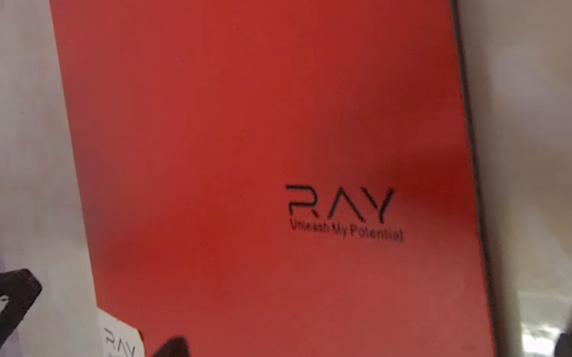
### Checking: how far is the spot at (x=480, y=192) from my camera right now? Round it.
Close to 0.10m.

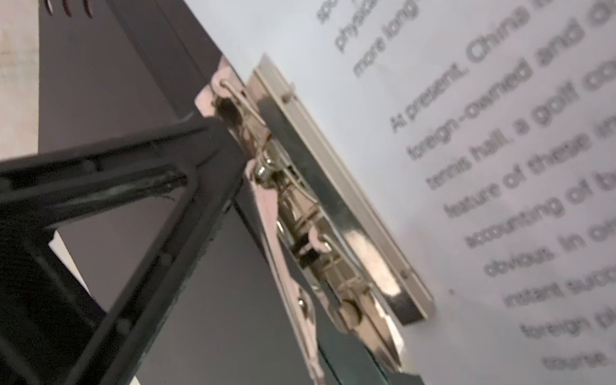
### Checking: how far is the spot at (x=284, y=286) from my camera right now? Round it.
Close to 0.11m.

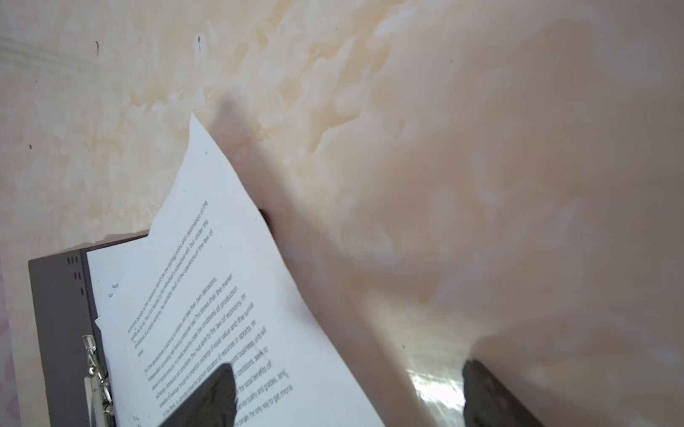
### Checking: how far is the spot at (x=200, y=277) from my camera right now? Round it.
Close to 0.17m.

